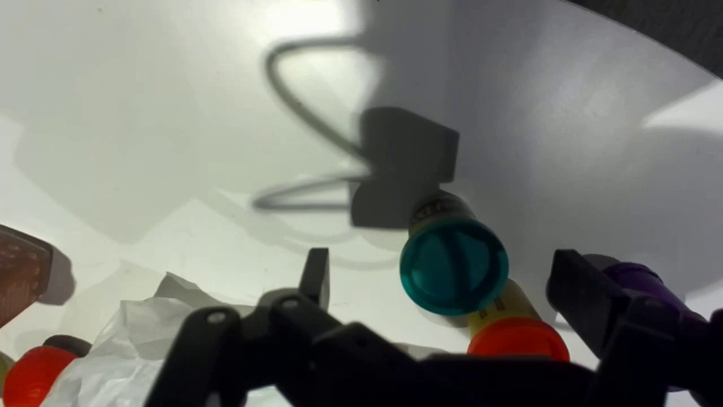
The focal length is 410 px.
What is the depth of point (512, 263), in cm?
25.8
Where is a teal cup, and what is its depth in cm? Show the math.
Location: (453, 265)
Endpoints: (409, 296), (484, 225)
Apparent size = √((484 − 409)² + (296 − 225)²) = 103 px
Actual size ≈ 5.1 cm
Depth = focal length × actual size / apparent size = 410 × 5.1 / 103 = 20.3 cm
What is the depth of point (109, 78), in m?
0.223
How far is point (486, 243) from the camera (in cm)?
19.8
